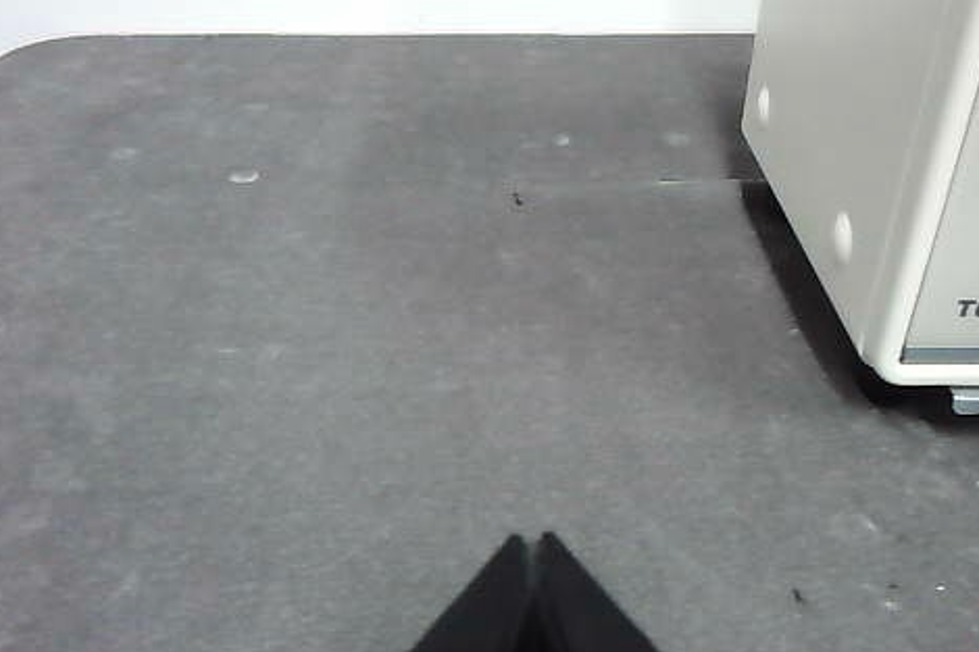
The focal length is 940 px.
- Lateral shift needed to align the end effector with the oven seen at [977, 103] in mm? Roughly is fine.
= right by 116
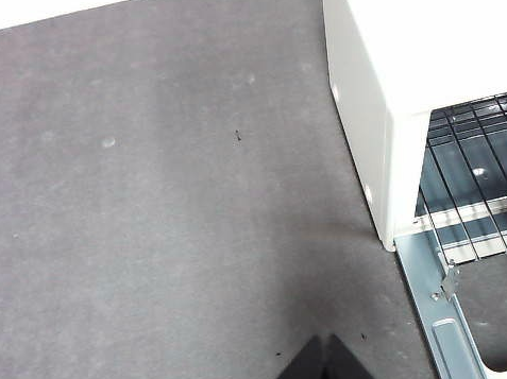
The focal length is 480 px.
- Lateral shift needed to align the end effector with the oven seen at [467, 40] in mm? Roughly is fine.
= right by 79
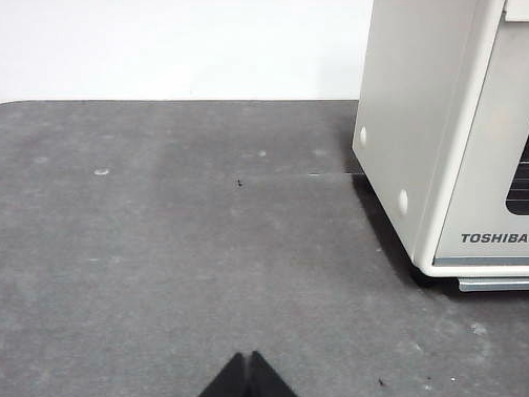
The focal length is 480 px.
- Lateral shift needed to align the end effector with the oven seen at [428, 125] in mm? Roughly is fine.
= right by 105
